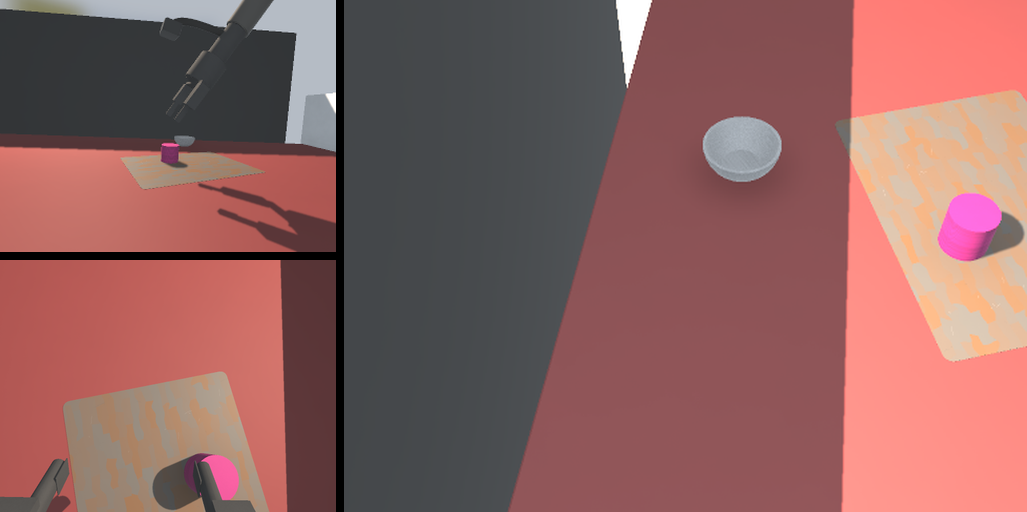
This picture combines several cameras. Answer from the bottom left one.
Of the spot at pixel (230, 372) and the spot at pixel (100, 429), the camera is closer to the spot at pixel (100, 429).
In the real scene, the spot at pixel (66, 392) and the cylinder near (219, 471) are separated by 19.7 centimeters, point to point.
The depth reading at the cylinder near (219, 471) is 23.9 centimeters.
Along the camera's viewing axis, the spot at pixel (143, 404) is 28.6 centimeters out.
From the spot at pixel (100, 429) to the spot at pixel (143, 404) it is 6.0 centimeters.
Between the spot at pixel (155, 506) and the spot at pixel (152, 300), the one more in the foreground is the spot at pixel (155, 506).
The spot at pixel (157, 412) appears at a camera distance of 28.7 centimeters.
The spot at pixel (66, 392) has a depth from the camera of 27.2 centimeters.
